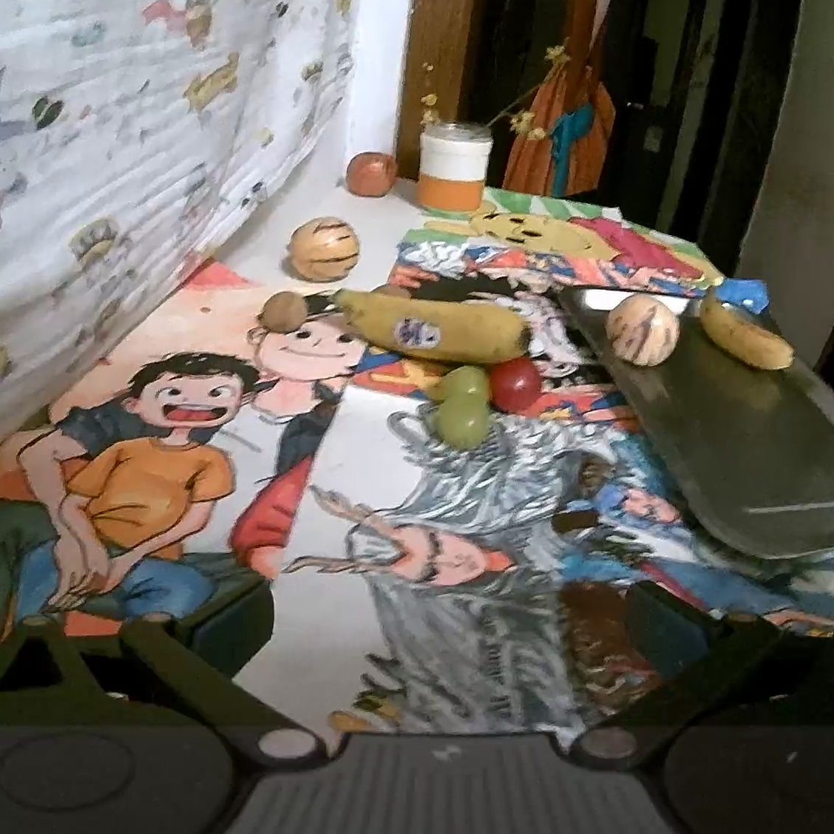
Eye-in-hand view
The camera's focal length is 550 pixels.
(1) Jaw opening for the red fruit seen at (514,381)?
A: 4.0 cm
B: 2.8 cm
Solution: B
(2) What's the distance to the banana seen at (753,344) from the camera position?
A: 24.3 cm
B: 9.5 cm
C: 15.2 cm
D: 39.0 cm
Solution: D
